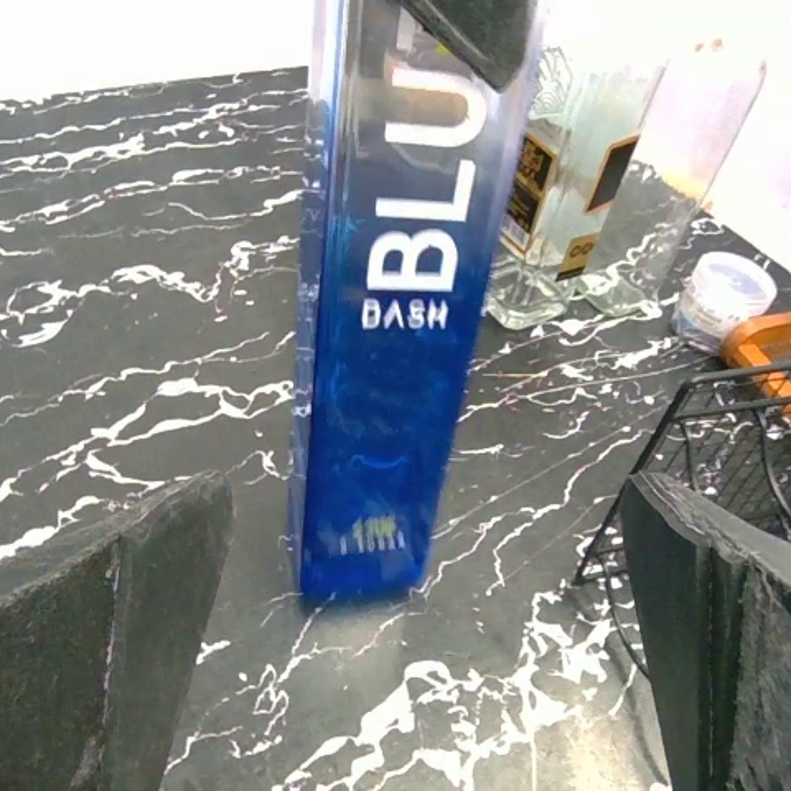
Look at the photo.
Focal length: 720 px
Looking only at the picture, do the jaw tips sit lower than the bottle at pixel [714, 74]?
yes
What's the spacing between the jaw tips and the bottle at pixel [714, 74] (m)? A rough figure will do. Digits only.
0.37
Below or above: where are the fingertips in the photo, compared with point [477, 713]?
above
